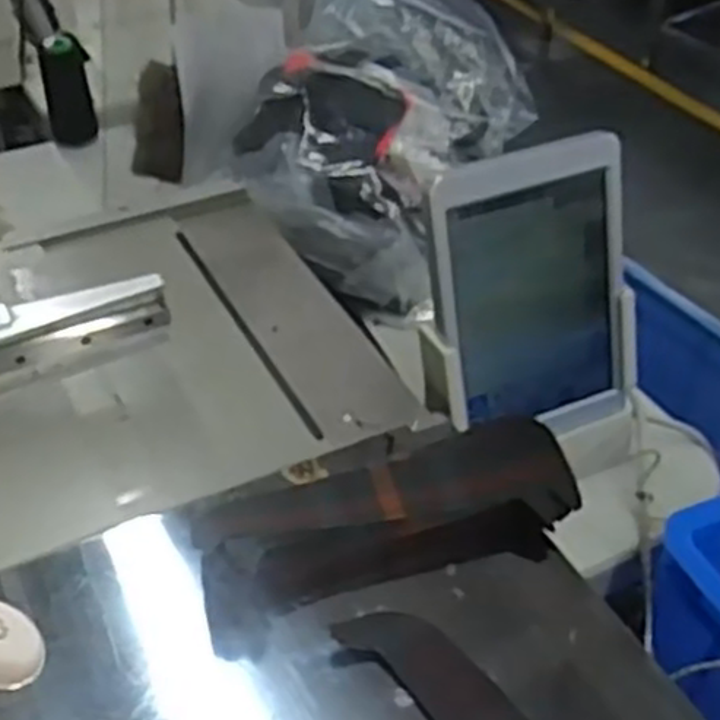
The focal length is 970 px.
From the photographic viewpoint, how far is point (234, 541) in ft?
1.55

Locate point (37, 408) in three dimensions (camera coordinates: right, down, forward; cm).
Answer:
(-20.4, 3.1, 61.6)

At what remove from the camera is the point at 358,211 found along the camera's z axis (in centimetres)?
85.6

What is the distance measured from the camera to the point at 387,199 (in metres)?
0.84

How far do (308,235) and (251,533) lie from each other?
1.483ft

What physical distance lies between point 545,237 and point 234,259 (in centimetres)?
24.4

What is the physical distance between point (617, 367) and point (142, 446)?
34.9cm

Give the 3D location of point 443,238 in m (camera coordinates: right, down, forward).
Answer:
(0.053, -0.077, 0.624)

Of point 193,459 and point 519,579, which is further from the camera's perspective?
point 193,459

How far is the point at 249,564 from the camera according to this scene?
18.69 inches

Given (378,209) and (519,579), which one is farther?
(378,209)

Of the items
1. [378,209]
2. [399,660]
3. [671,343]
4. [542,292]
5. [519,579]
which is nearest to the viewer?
[399,660]

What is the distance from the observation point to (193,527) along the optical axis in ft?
1.57

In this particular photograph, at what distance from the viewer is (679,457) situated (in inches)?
29.24

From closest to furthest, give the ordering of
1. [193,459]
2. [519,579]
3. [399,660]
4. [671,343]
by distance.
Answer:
[399,660], [519,579], [193,459], [671,343]

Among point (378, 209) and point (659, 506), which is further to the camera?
point (378, 209)

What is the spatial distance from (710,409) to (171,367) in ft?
3.27

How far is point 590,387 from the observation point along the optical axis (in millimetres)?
724

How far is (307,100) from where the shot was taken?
88.8 cm

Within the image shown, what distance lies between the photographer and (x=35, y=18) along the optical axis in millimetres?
1209

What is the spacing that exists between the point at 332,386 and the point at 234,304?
112 millimetres

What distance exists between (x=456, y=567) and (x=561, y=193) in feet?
0.89

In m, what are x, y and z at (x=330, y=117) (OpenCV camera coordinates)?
(-0.026, -0.218, 0.894)
